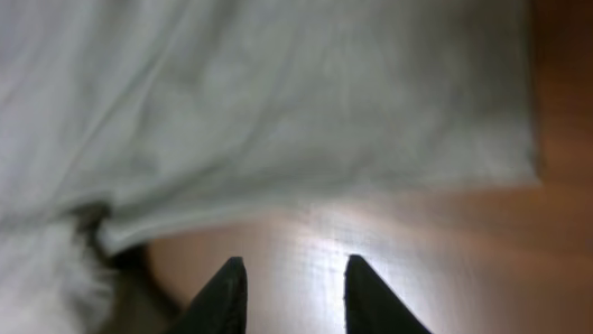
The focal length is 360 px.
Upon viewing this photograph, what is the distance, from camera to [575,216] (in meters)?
0.15

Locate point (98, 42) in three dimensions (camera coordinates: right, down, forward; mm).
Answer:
(-125, -79, 223)

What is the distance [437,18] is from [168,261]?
0.689 ft

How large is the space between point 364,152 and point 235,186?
0.252 ft

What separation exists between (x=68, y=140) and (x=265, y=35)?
16.6cm

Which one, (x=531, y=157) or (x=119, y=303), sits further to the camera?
(x=119, y=303)

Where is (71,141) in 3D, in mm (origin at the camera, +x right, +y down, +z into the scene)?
(-157, -18, 251)

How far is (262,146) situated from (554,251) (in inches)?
5.61

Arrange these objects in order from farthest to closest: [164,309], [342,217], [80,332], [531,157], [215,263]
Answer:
1. [80,332]
2. [164,309]
3. [215,263]
4. [342,217]
5. [531,157]

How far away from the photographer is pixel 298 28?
17.6 centimetres

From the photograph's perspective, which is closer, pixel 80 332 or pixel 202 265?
pixel 202 265

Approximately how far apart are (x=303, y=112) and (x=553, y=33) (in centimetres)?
11.0

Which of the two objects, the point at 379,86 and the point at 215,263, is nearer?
the point at 379,86

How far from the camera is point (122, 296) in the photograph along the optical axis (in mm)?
263

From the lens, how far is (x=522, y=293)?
6.47 inches

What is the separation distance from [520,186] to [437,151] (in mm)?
37

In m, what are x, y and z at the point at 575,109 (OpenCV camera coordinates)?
(0.110, -0.023, 0.142)

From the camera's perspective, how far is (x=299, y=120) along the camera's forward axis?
0.609 feet

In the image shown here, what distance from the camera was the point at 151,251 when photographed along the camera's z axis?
0.799ft

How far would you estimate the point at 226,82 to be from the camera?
0.644ft

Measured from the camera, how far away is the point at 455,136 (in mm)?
160

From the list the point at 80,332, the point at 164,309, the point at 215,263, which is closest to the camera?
the point at 215,263

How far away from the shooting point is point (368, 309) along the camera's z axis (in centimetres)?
6.9
